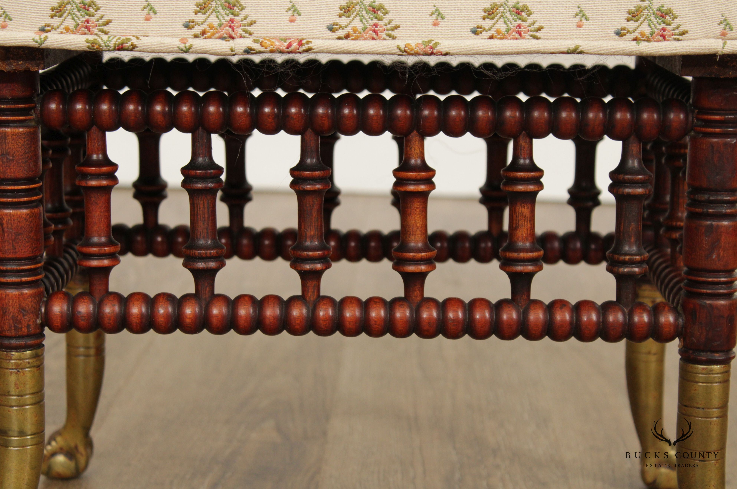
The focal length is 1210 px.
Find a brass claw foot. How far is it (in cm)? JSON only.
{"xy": [78, 406], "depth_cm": 98.7}
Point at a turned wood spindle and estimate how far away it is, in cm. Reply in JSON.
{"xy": [413, 218], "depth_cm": 78.4}
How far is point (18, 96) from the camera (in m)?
0.74
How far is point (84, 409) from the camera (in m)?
0.99
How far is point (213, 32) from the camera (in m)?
0.72
